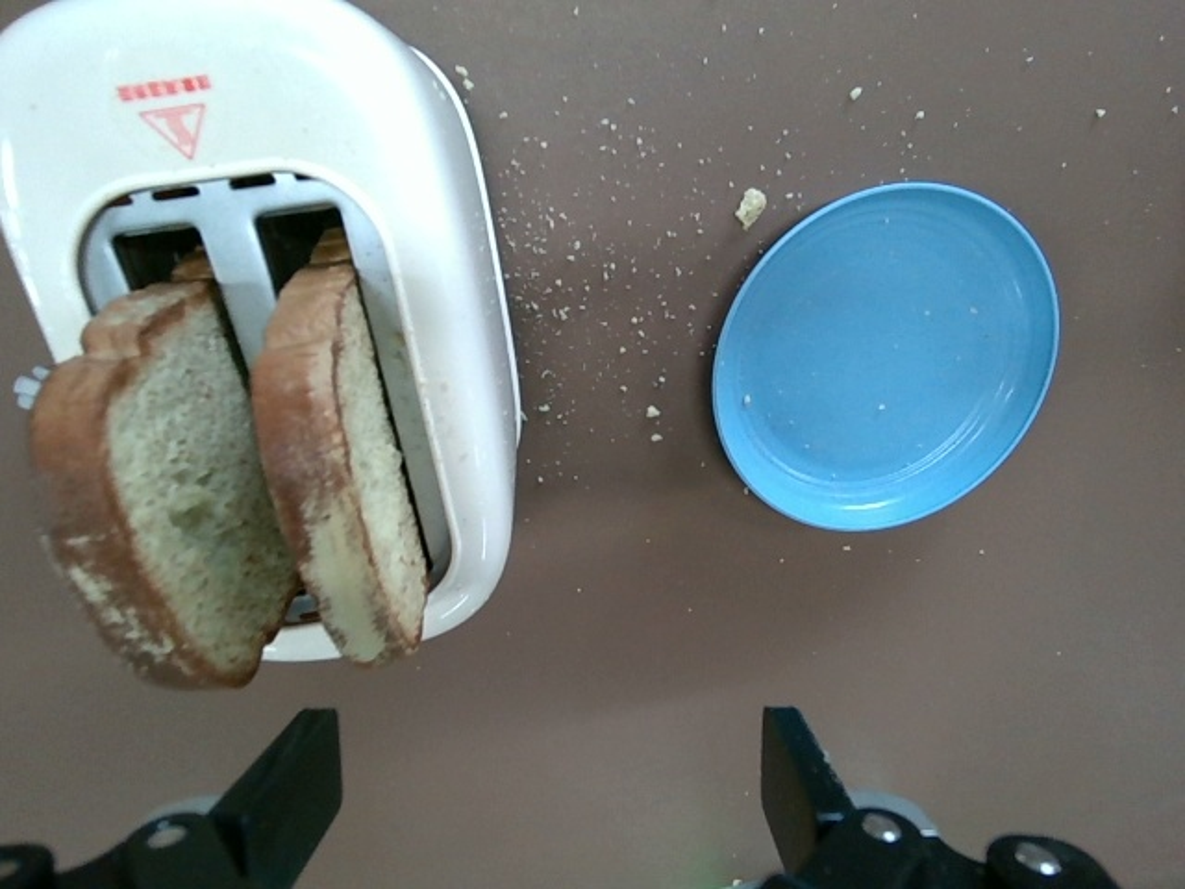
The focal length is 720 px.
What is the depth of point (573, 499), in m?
0.431
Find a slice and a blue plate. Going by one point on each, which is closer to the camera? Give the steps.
Slice: pixel (167, 541), depth ~ 18.2 cm
Blue plate: pixel (885, 356), depth ~ 41.1 cm
Compare the depths: 18.2 < 41.1
Answer: slice
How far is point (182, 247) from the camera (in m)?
0.232
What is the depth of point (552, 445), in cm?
41.6
